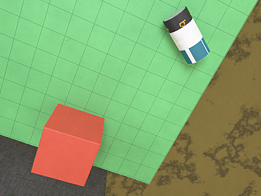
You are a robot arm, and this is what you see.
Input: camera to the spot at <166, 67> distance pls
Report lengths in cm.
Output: 26.5 centimetres
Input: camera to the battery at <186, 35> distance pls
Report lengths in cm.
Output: 22.7 centimetres
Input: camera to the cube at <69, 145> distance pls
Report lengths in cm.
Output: 23.4 centimetres
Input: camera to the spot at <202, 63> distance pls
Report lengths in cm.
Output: 26.4 centimetres
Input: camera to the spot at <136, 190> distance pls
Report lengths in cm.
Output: 129.0 centimetres
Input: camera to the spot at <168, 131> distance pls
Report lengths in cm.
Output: 29.6 centimetres
